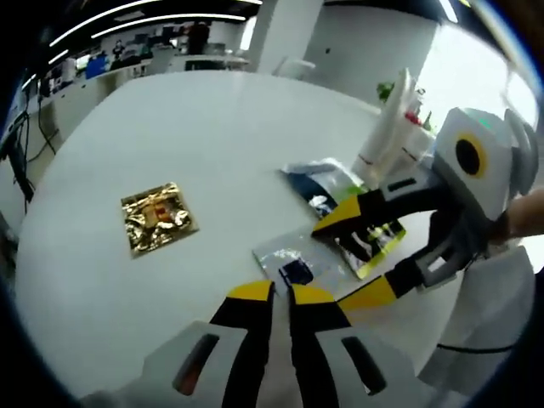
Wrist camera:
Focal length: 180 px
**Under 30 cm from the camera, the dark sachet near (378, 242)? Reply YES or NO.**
YES

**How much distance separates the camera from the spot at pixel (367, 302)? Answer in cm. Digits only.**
9.7

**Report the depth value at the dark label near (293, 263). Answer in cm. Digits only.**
14.1

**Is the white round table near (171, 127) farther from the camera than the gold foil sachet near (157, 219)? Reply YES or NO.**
YES

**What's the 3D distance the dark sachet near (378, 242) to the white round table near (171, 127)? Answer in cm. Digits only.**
33.6

